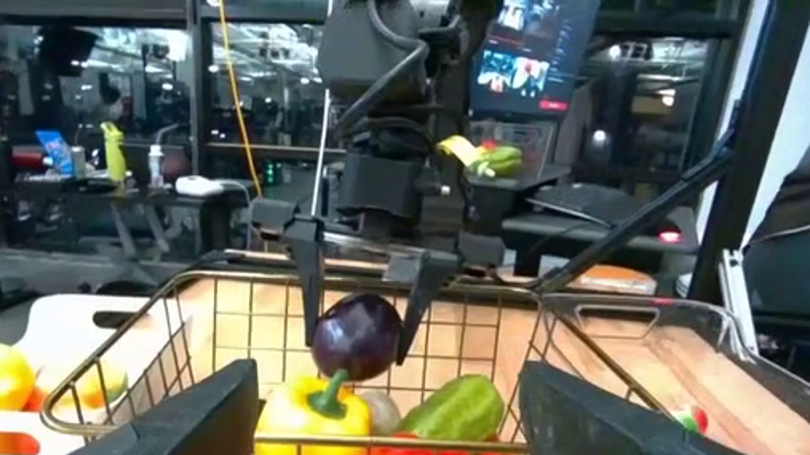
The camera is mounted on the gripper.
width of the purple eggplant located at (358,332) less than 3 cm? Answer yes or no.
No.
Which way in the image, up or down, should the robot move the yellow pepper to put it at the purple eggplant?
Up.
